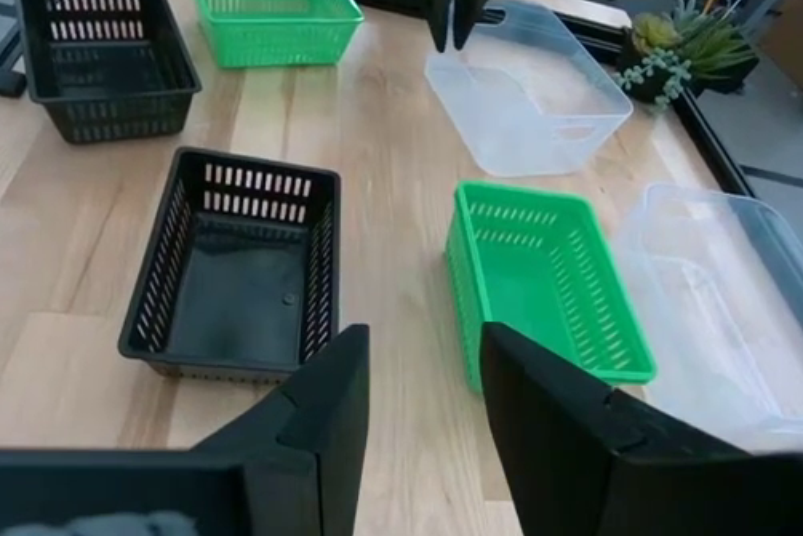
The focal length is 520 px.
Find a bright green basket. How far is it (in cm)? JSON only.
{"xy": [298, 24], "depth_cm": 46.5}
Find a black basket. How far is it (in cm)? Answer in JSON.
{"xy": [112, 82], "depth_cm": 43.7}
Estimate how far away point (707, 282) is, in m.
0.469
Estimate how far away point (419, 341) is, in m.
0.361
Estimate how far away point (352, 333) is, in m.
0.099
